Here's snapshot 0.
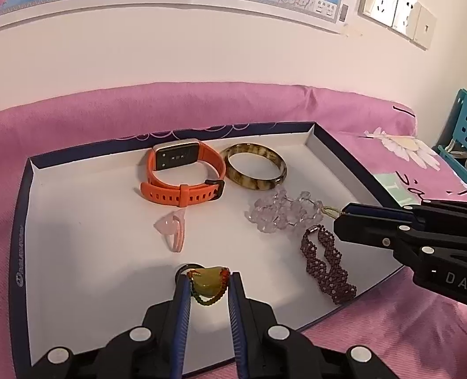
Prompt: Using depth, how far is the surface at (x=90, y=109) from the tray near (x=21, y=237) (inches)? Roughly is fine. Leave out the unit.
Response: 7

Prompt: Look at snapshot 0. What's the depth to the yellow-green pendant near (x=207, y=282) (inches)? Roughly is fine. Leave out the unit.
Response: 5

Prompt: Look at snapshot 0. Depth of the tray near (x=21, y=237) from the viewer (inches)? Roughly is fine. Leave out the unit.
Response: 5

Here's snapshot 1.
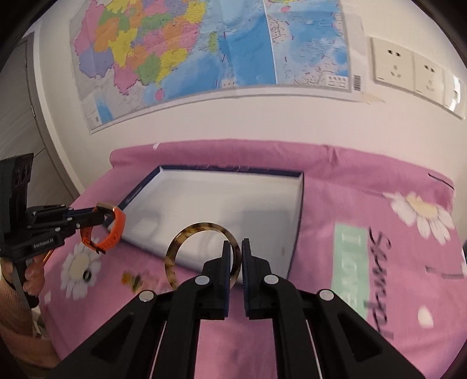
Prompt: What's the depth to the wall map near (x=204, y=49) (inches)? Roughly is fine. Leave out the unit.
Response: 10

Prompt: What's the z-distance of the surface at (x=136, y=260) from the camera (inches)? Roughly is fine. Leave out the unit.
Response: 9

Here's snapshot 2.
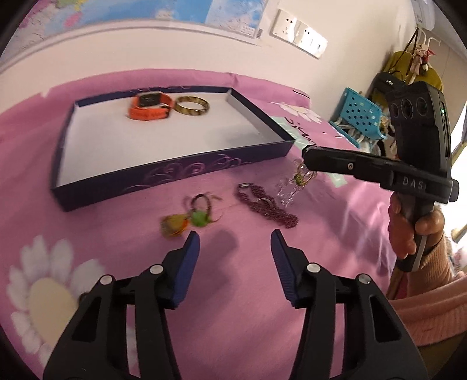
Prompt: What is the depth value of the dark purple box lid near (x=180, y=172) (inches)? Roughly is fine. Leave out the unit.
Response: 7

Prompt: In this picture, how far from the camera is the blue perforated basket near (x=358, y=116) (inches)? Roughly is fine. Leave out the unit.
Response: 27

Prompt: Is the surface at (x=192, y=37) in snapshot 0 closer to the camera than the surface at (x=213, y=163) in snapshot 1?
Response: Yes

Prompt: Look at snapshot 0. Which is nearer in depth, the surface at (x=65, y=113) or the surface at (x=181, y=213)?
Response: surface at (x=181, y=213)

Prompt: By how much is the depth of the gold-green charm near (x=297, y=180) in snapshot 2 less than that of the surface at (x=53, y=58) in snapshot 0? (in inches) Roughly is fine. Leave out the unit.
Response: 2

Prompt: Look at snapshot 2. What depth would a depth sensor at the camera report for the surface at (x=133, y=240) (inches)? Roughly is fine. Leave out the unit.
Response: 5

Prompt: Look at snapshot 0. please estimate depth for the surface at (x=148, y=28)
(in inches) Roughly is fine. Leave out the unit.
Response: 10

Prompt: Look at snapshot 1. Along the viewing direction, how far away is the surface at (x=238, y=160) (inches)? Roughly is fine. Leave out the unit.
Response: 15

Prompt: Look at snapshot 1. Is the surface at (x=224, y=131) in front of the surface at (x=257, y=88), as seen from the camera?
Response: No

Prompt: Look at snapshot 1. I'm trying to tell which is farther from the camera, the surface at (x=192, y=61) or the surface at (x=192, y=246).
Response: surface at (x=192, y=61)

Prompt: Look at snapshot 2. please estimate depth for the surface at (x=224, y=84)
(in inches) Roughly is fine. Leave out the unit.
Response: 15

